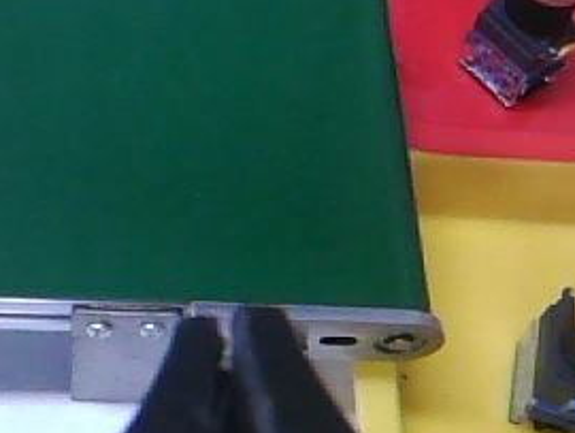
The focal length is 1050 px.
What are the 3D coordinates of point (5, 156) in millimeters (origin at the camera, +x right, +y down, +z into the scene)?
(-90, -19, 329)

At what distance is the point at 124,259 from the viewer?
0.319 metres

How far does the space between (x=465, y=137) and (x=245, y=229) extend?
0.121 metres

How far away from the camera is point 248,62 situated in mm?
365

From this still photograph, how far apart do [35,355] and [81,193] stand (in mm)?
54

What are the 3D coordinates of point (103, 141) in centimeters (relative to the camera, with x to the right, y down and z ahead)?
(-6.0, -2.4, 33.8)

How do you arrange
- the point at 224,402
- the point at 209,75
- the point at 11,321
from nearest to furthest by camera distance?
the point at 224,402 < the point at 11,321 < the point at 209,75

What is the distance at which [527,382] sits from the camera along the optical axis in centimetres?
37.6

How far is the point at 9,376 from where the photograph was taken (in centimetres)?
35.2

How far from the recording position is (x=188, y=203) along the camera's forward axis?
1.090ft

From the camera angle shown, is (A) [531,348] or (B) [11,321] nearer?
(B) [11,321]

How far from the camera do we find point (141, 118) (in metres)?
0.345

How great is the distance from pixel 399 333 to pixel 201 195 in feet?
0.245

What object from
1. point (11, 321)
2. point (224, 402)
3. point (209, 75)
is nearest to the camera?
point (224, 402)

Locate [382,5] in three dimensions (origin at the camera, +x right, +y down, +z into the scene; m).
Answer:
(0.036, -0.079, 0.389)

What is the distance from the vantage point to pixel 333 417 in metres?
0.092

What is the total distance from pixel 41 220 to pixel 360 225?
0.330ft

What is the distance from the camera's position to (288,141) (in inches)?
13.80

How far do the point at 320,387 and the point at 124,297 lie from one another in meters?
0.222

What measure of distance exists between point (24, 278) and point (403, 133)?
5.41 inches

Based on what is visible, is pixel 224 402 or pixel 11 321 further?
pixel 11 321

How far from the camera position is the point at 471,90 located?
0.462 meters
